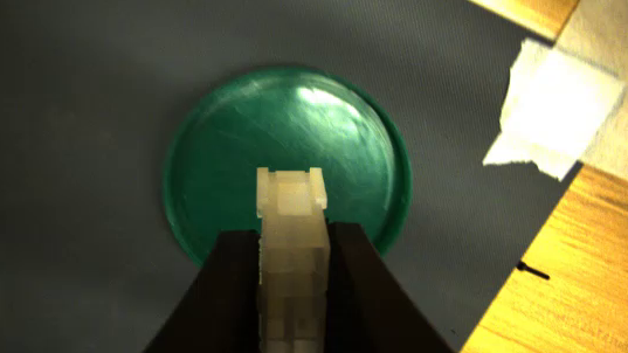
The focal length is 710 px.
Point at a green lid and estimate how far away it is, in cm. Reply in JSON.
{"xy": [280, 118], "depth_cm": 21.2}
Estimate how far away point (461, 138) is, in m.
0.218
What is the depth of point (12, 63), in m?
0.208
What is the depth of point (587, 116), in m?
0.217
